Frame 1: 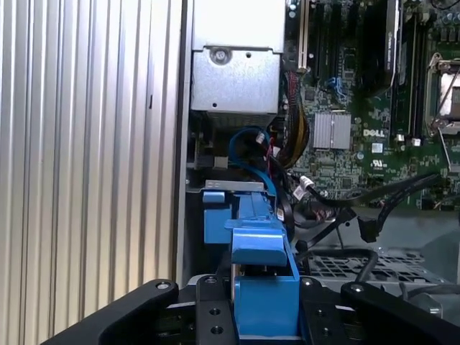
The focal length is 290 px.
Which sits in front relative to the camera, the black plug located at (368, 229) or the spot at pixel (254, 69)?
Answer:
black plug located at (368, 229)
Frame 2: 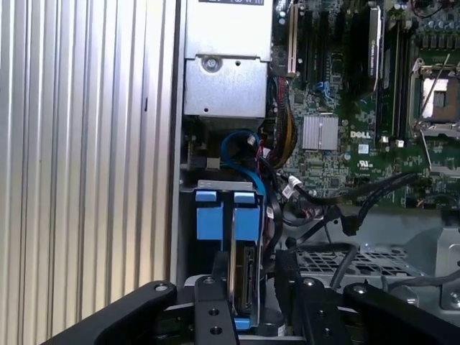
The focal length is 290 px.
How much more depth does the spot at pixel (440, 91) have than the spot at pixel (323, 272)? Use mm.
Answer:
64
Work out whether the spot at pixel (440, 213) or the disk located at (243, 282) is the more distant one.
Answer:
spot at pixel (440, 213)
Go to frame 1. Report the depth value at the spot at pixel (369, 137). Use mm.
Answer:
348
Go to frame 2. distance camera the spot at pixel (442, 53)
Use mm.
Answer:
359
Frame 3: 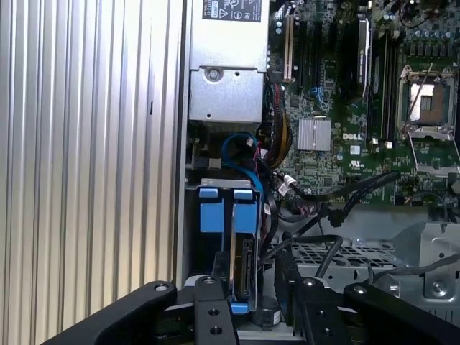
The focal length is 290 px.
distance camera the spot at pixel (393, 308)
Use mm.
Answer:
96
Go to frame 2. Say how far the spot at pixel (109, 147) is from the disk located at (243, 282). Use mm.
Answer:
261
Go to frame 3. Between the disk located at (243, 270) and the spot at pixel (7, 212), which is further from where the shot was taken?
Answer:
spot at pixel (7, 212)
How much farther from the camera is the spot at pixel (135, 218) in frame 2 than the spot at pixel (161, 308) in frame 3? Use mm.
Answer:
284
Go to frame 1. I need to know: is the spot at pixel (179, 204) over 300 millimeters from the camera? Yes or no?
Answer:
no
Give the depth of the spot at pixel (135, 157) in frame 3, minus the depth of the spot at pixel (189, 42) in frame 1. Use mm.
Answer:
209
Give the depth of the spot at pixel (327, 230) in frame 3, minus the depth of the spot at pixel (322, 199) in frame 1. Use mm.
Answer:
60
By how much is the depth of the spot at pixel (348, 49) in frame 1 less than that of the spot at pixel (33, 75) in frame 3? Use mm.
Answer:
61
